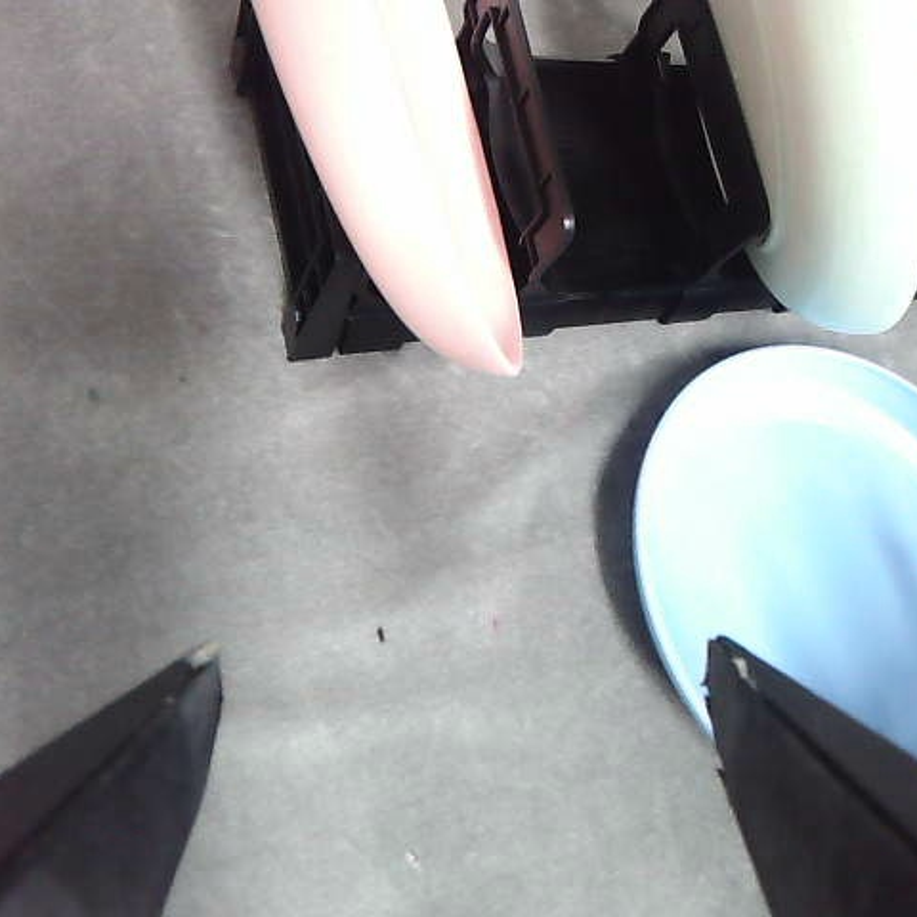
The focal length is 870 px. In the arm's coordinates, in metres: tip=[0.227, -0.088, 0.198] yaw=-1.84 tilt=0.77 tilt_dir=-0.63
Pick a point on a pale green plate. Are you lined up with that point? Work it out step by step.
Pale green plate: at (843, 155)
Where the gripper would land if lowered vertically: (295, 730)
Gap right in the image ≈ 0.117 m
Gap up in the image ≈ 0.143 m
Image right, in the arm's axes = (cos(yaw), sin(yaw)) = (cos(-1.84), sin(-1.84)) = (-0.266, -0.964)
Image up, in the arm's axes = (-sin(yaw), cos(yaw)) = (0.964, -0.266)
Move = gap right * image right + gap up * image up = 0.117 * (-0.266, -0.964) + 0.143 * (0.964, -0.266) = (0.107, -0.151) m
Goal = tip + move = (0.227, -0.088) + (0.107, -0.151) = (0.334, -0.239) m
Distance to move = sqrt(0.107^2 + (-0.151)^2) = 0.185 m
Lined up (within 0.02 m)? 0.185 >= 0.02, so no
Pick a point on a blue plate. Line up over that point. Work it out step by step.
Blue plate: at (853, 554)
Where the gripper would land if lowered vertically: (295, 730)
Gap right in the image ≈ 0.233 m
Gap up in the image ≈ 0.075 m
Image right, in the arm's axes = (cos(yaw), sin(yaw)) = (cos(-1.84), sin(-1.84)) = (-0.266, -0.964)
Image up, in the arm's axes = (-sin(yaw), cos(yaw)) = (0.964, -0.266)
Move = gap right * image right + gap up * image up = 0.233 * (-0.266, -0.964) + 0.075 * (0.964, -0.266) = (0.010, -0.245) m
Goal = tip + move = (0.227, -0.088) + (0.010, -0.245) = (0.237, -0.333) m
Distance to move = sqrt(0.010^2 + (-0.245)^2) = 0.245 m
Lined up to begin with (within 0.02 m)? 0.245 >= 0.02, so no
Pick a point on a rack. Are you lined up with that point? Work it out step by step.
Rack: at (604, 191)
Where the gripper would land if lowered vertically: (295, 730)
Gap right in the image ≈ 0.111 m
Gap up in the image ≈ 0.215 m
Image right, in the arm's axes = (cos(yaw), sin(yaw)) = (cos(-1.84), sin(-1.84)) = (-0.266, -0.964)
Image up, in the arm's axes = (-sin(yaw), cos(yaw)) = (0.964, -0.266)
Move = gap right * image right + gap up * image up = 0.111 * (-0.266, -0.964) + 0.215 * (0.964, -0.266) = (0.178, -0.164) m
Goal = tip + move = (0.227, -0.088) + (0.178, -0.164) = (0.405, -0.252) m
Distance to move = sqrt(0.178^2 + (-0.164)^2) = 0.242 m
Lined up (within 0.02 m)? 0.242 >= 0.02, so no
